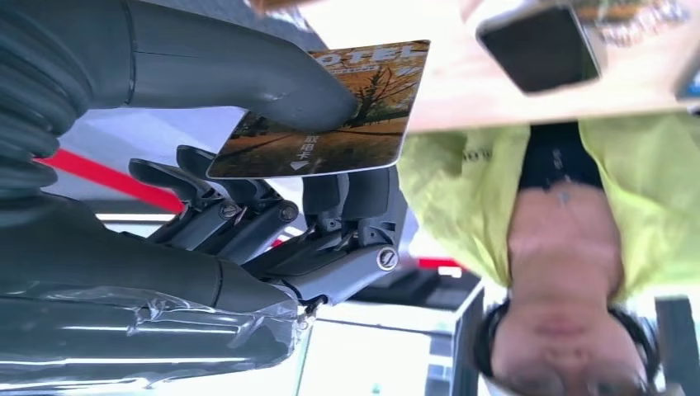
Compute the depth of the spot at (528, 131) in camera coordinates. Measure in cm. Around 60.9 cm
